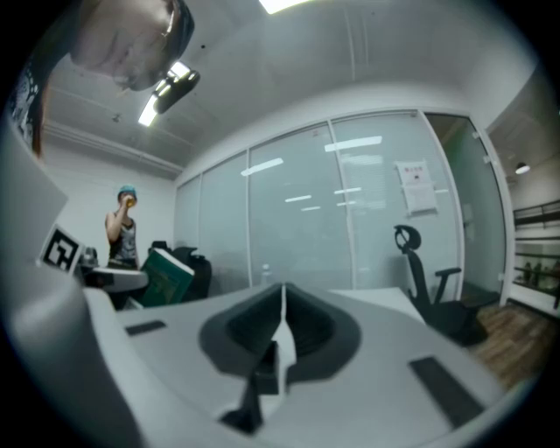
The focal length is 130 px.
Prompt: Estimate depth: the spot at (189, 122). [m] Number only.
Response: 2.111

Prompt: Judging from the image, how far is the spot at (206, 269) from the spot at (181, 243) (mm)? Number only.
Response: 2192

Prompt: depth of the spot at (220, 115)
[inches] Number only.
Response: 84.1

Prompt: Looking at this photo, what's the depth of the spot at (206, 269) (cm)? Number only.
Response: 75.0

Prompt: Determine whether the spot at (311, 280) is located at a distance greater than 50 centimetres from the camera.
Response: yes

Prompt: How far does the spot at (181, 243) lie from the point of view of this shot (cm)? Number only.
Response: 227.7

